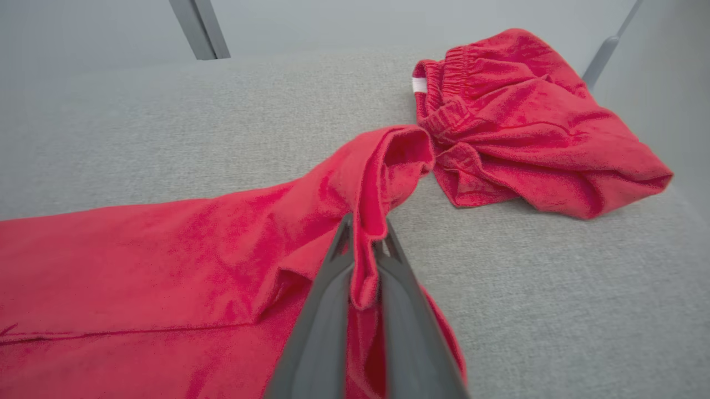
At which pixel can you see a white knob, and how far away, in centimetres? not in this picture
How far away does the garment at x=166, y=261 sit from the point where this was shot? approximately 15.8 centimetres
